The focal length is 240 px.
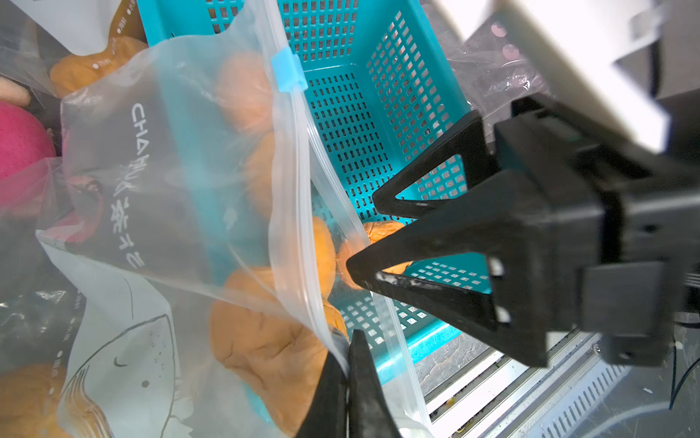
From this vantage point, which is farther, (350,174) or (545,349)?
(350,174)

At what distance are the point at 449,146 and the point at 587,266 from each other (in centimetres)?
8.7

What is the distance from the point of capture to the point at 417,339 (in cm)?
17.8

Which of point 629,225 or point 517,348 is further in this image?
point 517,348

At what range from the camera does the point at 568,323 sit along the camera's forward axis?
0.252 ft

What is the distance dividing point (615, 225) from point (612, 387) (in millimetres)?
464

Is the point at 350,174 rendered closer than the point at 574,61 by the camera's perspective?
No

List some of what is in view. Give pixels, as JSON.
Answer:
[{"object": "clear zipper bag", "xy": [170, 159]}]

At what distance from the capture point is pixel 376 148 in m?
0.333

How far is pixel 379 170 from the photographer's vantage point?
0.326 meters

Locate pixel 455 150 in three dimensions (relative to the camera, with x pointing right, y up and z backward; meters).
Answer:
(0.060, 0.031, -0.139)

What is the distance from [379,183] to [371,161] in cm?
2.9

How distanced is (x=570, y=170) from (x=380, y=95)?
29.6 cm

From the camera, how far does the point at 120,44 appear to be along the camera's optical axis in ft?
0.676

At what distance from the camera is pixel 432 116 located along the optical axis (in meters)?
0.278

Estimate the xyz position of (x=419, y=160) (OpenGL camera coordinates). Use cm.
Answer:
(4.2, 2.7, -14.5)

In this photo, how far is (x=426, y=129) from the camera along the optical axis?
11.15 inches

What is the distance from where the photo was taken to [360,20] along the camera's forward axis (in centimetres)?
30.6
